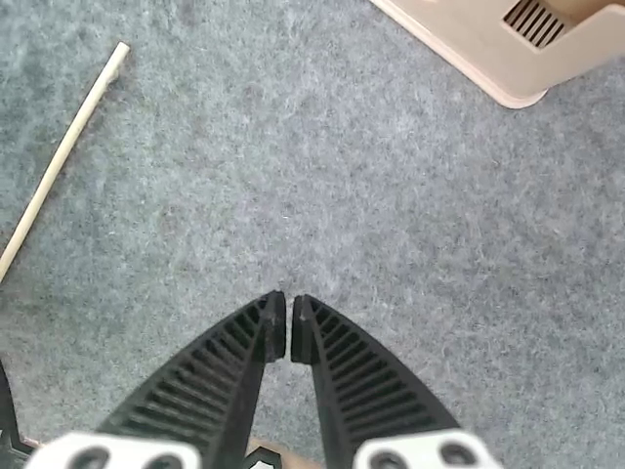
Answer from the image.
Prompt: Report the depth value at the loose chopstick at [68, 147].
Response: 0.245 meters

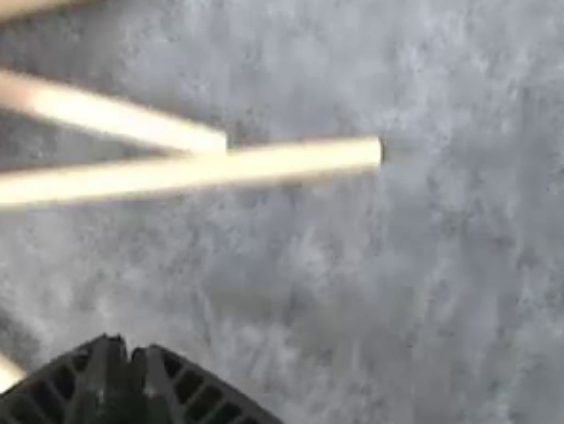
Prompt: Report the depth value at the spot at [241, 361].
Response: 0.150 meters

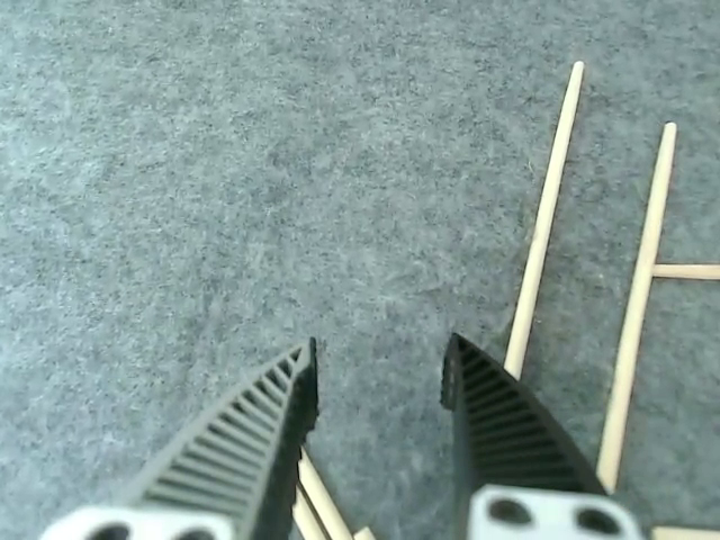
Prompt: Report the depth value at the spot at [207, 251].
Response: 0.197 meters

